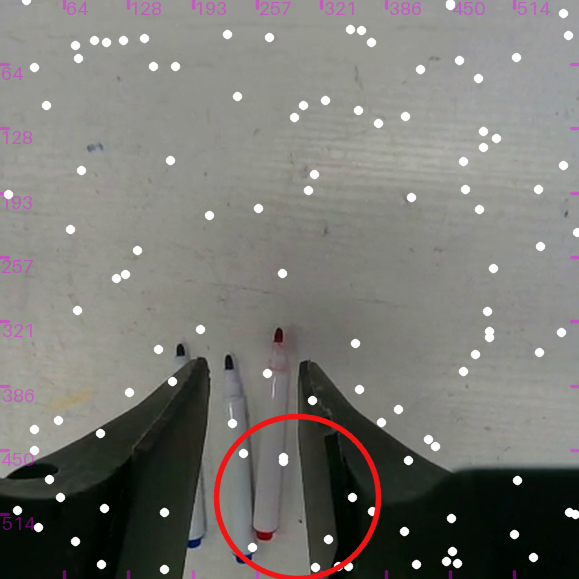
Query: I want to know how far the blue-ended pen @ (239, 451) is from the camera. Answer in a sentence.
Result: The blue-ended pen @ (239, 451) is at a depth of 9 inches.
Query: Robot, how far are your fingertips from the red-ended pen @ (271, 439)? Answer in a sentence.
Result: Measured at the fingertips, my distance to the red-ended pen @ (271, 439) is 3 inches.
